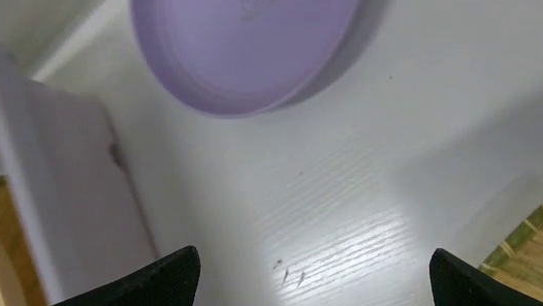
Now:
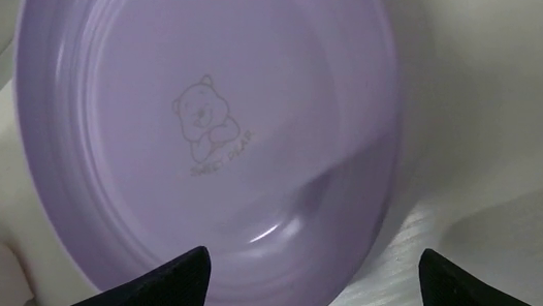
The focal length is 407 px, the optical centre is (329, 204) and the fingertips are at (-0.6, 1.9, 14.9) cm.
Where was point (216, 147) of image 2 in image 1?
[259, 1]
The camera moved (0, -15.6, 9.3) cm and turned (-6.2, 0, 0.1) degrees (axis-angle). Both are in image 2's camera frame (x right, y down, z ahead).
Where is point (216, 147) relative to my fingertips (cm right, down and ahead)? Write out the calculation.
In image 1: (259, 1)
Lens distortion: small
With the camera's turn undone = (259, 1) rotated by (6.2, 0, -0.1) degrees = (254, -57)
Parallax in y = -57 - 147 = -204 px
Pixels from centre = -57 - 204 = -261 px
Depth = (focal length · move down - pixels from centre · move ahead) / parallax = (407 · (-15.6) - (-261) · 9.3) / (-204) = (-6349.2 - (-2427.3)) / (-204) = -3921.9 / (-204) = 19.2 cm
Right of the camera = (x - centre x) · depth / focal length = (216 - 329) · 19.2 / 407 = -5.3 cm
Down from the camera = (y - centre y) · depth / focal length = (147 - 204) · 19.2 / 407 = -2.7 cm
From the fingertips = (right, down, depth) - fingertips = (-5.3, -2.7, 19.2) - (-0.6, 1.9, 14.9) = (-4.7, -4.6, 4.3) cm
Between the fingers? no
